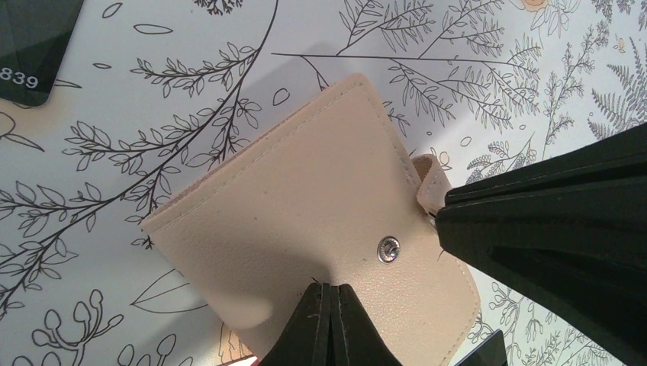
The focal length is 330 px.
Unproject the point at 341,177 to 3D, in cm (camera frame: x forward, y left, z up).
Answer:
(9.7, -0.5, 0.1)

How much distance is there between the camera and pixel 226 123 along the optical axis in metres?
0.098

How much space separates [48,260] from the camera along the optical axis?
0.255ft

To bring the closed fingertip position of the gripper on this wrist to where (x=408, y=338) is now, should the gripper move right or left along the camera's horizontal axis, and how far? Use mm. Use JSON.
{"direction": "right", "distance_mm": 27}

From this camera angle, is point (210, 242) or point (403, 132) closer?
point (210, 242)

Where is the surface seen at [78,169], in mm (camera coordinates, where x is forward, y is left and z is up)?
(80, 60, 3)

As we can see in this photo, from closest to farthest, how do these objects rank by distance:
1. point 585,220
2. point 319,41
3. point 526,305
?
1. point 585,220
2. point 319,41
3. point 526,305

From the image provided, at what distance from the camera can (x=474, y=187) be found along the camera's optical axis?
0.306 feet

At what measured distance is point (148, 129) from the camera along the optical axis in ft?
0.287

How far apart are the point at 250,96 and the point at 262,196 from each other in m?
0.034

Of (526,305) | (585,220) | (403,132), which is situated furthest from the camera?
(526,305)

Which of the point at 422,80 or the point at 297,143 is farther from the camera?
the point at 422,80

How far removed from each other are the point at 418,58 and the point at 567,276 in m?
0.094

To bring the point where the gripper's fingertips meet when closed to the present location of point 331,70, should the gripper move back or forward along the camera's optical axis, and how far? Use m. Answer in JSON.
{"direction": "forward", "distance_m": 0.020}

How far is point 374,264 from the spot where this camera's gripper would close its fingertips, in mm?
18

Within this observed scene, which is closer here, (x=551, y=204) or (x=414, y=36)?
(x=551, y=204)

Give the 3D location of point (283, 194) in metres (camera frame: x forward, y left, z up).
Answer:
(0.089, 0.011, -0.003)

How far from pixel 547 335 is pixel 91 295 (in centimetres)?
23.0

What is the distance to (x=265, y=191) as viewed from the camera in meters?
0.086

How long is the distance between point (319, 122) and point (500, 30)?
0.127 meters

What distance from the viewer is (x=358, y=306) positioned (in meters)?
0.075

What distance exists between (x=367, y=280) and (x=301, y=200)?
0.034 metres

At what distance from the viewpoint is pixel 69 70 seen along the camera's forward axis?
0.258 feet

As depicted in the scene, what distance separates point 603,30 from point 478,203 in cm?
22.3

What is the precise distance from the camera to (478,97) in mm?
156

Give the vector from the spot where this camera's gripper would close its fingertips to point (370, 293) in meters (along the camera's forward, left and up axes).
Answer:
(0.009, -0.012, -0.001)

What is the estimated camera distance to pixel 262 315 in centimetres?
8.9
